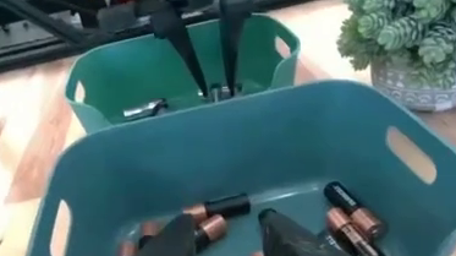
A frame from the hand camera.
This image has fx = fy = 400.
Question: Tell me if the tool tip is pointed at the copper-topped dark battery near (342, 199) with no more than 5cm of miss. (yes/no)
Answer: no

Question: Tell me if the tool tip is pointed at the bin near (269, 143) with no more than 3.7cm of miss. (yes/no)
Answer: no

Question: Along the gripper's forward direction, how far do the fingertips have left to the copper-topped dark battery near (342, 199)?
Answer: About 14.0cm along the axis.

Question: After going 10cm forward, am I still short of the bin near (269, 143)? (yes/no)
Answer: yes

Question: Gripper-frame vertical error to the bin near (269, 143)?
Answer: It's 2.7cm down in the gripper's frame.

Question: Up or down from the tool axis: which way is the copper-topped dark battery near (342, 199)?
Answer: You'd move down.

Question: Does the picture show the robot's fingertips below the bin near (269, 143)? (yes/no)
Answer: Yes.

